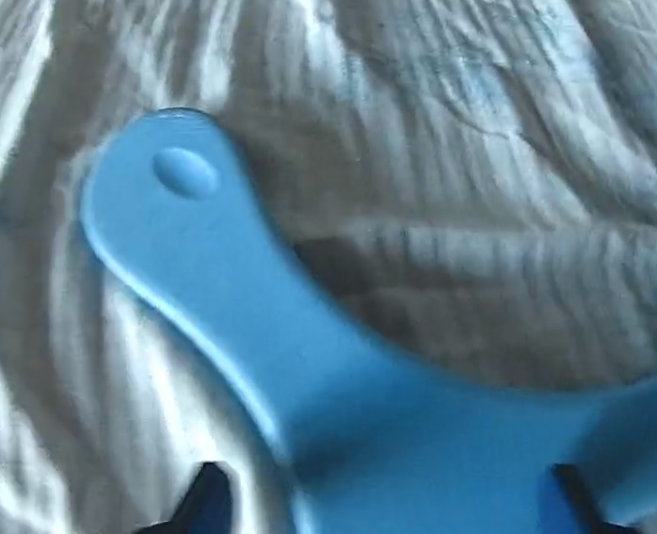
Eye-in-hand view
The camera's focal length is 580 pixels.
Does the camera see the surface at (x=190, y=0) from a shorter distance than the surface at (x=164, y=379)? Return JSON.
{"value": false}
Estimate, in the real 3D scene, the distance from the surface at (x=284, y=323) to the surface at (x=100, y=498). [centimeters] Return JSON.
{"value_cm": 6.4}
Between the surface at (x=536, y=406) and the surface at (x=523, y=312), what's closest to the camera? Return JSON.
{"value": "surface at (x=536, y=406)"}
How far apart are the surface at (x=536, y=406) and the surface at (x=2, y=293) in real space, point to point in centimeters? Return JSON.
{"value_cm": 15.5}
